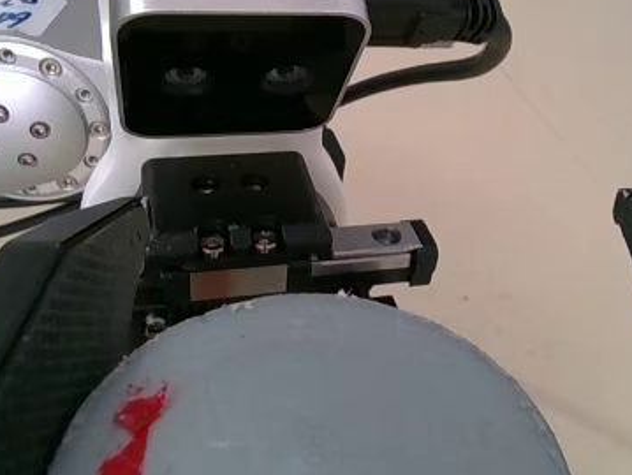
farther from viewpoint pixel (x=44, y=160) vs pixel (x=507, y=294): pixel (x=507, y=294)
